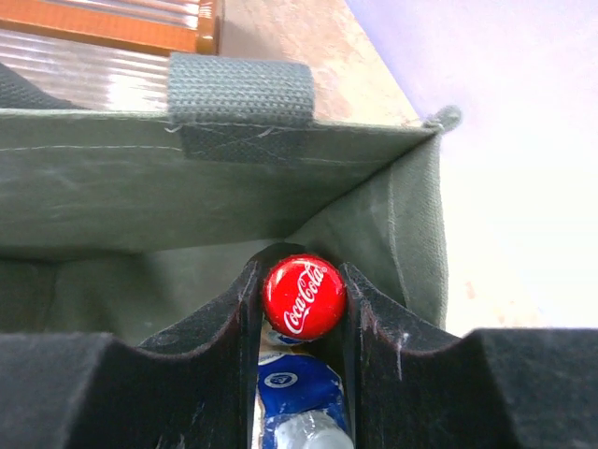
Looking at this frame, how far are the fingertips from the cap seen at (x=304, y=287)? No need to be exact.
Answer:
around 3 centimeters
